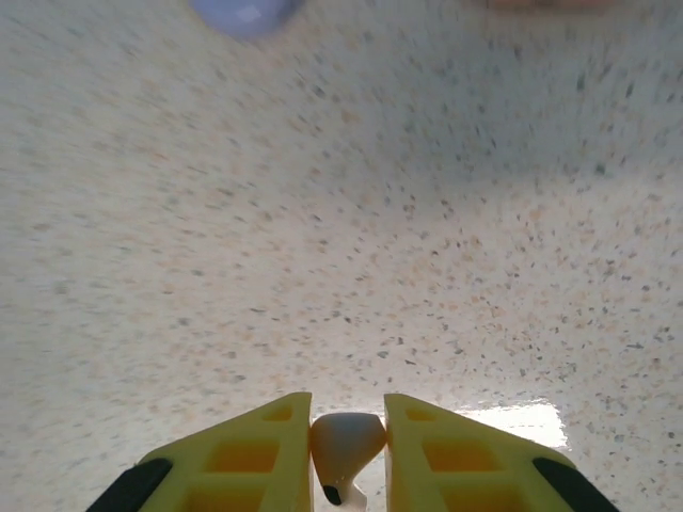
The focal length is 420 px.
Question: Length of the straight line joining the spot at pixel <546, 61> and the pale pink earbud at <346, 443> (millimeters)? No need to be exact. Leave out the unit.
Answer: 148

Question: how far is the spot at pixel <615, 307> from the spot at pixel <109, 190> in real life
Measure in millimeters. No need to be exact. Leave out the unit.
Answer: 227

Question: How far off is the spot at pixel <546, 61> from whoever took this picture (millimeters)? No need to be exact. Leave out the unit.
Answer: 151

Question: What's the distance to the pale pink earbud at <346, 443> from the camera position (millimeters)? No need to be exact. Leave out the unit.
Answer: 84

